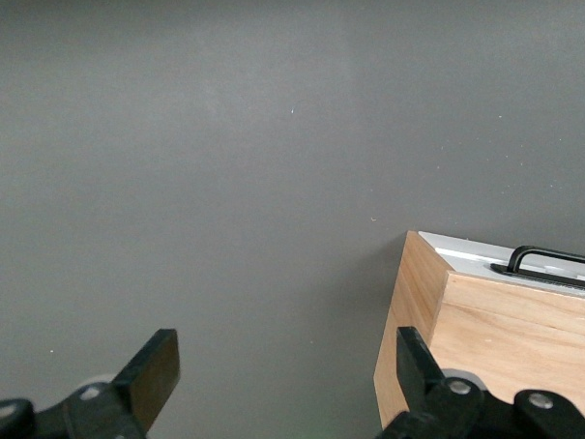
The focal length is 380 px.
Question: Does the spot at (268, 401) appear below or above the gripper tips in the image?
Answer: below

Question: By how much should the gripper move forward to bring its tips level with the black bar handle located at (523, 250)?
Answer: 248 millimetres

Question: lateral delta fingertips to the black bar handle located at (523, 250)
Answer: 243 millimetres right

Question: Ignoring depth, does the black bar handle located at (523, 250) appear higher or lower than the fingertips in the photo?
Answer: higher

